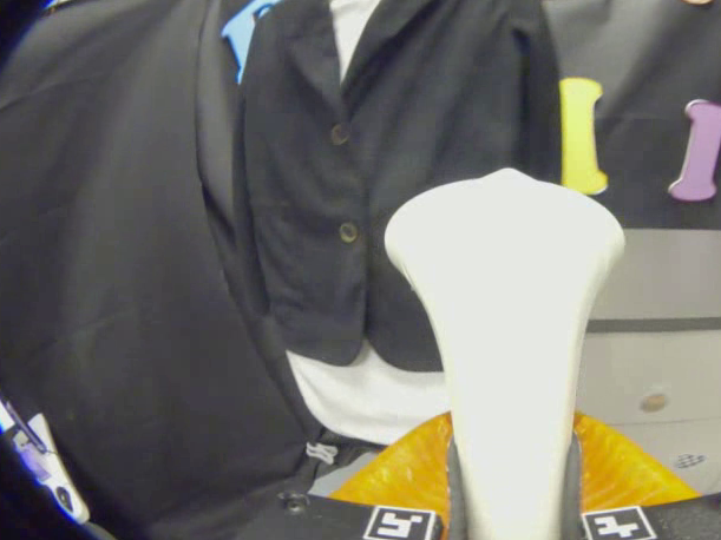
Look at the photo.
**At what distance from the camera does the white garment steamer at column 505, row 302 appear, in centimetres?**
The camera is 11.5 centimetres from the white garment steamer at column 505, row 302.

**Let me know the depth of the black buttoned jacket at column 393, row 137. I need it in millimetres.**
I'd estimate 401 millimetres.

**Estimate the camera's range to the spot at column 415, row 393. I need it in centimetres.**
I'd say 48.5 centimetres.

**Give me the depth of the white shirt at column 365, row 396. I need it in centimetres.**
The depth is 52.4 centimetres.

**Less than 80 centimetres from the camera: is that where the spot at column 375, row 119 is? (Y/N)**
Y

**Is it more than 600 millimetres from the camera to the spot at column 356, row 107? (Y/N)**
N

